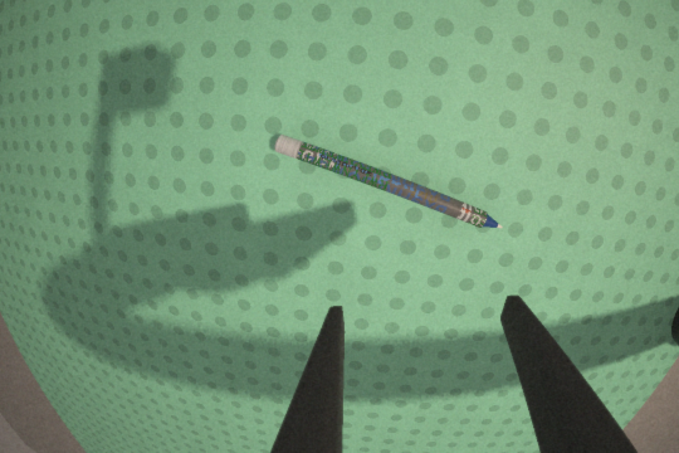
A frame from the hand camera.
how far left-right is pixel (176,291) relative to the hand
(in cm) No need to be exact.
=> It's 17 cm left.
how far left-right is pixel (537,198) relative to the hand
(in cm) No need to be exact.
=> It's 9 cm right.
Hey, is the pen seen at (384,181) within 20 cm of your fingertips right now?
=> Yes
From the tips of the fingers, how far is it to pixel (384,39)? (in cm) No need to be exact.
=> Close to 14 cm.
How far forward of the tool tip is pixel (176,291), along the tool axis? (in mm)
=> Pixel (176,291) is 99 mm ahead.
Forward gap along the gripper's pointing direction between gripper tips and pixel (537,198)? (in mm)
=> 93 mm along the approach axis.
